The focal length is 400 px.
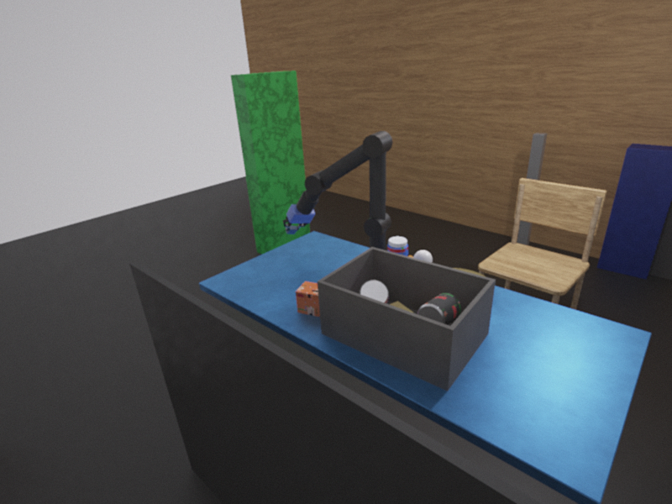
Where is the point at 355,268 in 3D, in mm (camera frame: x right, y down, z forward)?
(58, 48, 1183)

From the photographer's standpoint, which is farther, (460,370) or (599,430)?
(460,370)

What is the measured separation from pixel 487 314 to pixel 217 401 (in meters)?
0.79

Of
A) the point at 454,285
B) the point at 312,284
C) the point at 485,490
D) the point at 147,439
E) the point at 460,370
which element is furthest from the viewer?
the point at 147,439

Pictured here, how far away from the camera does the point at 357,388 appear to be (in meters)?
2.02

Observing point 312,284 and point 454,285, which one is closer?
point 454,285

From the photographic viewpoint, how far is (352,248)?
1653 mm

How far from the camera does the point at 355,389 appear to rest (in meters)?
2.02

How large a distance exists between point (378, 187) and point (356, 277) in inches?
12.92

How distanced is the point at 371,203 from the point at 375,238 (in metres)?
0.13

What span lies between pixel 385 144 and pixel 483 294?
0.57 metres

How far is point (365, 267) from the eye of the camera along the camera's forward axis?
122.7cm

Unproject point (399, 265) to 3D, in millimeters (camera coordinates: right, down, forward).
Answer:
(188, 41, 1194)

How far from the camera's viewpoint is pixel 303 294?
120.3 cm

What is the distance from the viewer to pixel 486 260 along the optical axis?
2.21 metres

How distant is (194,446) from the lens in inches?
59.35

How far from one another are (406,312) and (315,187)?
65.9 cm

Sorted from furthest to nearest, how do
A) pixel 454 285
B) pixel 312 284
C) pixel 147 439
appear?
pixel 147 439
pixel 312 284
pixel 454 285

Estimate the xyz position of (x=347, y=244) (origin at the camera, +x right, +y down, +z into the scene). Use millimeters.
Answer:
(48, -30, 1686)

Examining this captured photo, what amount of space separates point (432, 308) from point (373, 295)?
0.675 ft

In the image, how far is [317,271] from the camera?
4.861 ft

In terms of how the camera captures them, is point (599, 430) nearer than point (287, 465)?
Yes

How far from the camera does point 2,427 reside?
6.279 ft
